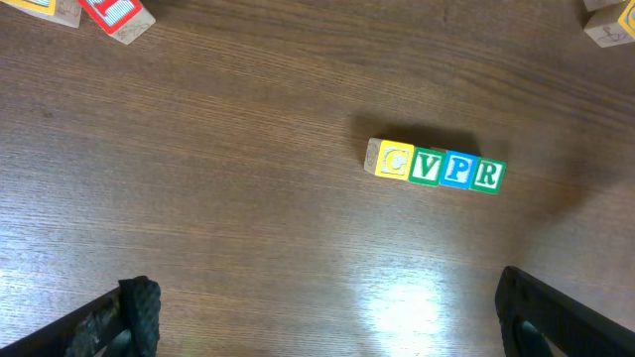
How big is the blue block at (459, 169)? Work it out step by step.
True span ≈ 3.1 cm
Opposite edges: (455, 188), (463, 153)
Span in the image = sqrt((463 - 455)^2 + (188 - 153)^2) = 36 px
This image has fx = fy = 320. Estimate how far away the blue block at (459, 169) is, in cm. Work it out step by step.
Distance = focal length * true span / span in the image = 320 * 3.1 / 36 = 27.6 cm
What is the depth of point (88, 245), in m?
0.26
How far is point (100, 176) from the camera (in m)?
0.25
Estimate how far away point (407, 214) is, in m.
0.31
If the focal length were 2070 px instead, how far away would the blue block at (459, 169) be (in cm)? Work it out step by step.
Distance = focal length * true span / span in the image = 2070 * 3.1 / 36 = 178.2 cm
